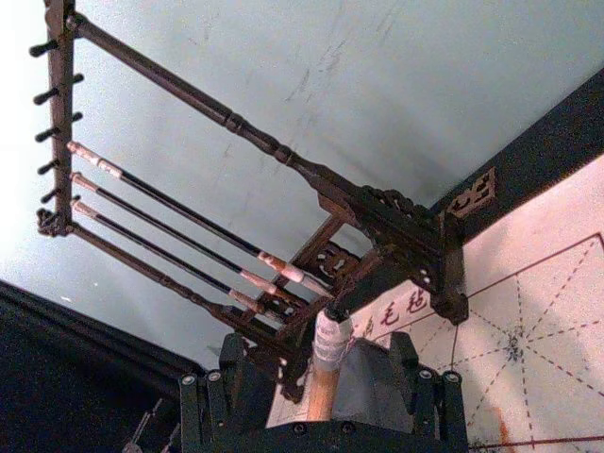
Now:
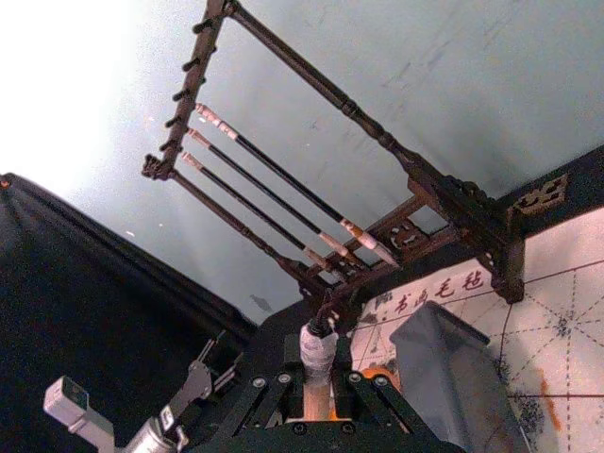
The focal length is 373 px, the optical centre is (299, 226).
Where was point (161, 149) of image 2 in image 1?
[44, 200]
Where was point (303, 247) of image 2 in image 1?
[228, 290]
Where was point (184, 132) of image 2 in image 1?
[69, 178]
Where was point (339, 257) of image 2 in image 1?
[269, 295]
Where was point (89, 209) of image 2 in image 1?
[14, 278]
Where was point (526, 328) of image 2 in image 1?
[475, 354]
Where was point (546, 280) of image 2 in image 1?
[489, 291]
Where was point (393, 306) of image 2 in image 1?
hidden
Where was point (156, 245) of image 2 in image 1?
[95, 307]
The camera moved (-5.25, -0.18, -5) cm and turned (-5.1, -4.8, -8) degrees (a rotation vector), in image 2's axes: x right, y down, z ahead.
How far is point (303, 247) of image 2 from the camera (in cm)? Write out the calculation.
Match in image 1: (228, 290)
Lens distortion: small
Corrected for the turn = (228, 290) rotated by (5.1, 4.8, 8) degrees = (255, 248)
Disparity in x = 255 - 303 = -48 px
Pixels from centre = 255 - 299 = -44 px
Depth = (focal length * move right - pixels from centre * move ahead) / disparity = (373 * (-5.25) - (-44) * (-5)) / (-48) = (-1958.25 - 220) / (-48) = -2178.25 / (-48) = 45.4 cm
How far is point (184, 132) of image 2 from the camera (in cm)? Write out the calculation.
Match in image 1: (69, 178)
Lens distortion: small
Corrected for the turn = (69, 178) rotated by (5.1, 4.8, 8) degrees = (117, 118)
Disparity in x = 117 - 184 = -67 px
Pixels from centre = 117 - 299 = -182 px
Depth = (focal length * move right - pixels from centre * move ahead) / disparity = (373 * (-5.25) - (-182) * (-5)) / (-67) = (-1958.25 - 910) / (-67) = -2868.25 / (-67) = 42.8 cm
